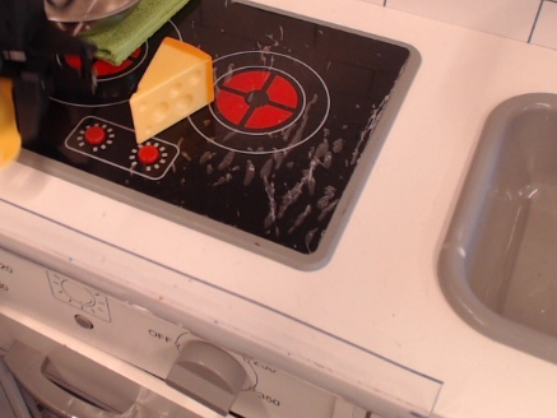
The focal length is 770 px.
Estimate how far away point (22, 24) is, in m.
0.405
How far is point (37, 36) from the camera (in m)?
0.423
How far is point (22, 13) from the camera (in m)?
0.402
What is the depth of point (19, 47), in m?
0.413
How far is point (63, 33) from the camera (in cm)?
42.7
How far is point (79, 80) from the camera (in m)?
0.433
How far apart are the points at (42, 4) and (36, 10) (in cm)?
1.4
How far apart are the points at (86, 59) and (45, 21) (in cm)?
3.4
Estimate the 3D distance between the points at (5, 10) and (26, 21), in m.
0.016
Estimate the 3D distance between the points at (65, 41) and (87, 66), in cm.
1.8
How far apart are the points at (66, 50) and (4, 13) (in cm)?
3.8
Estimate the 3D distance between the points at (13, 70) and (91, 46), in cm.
4.8
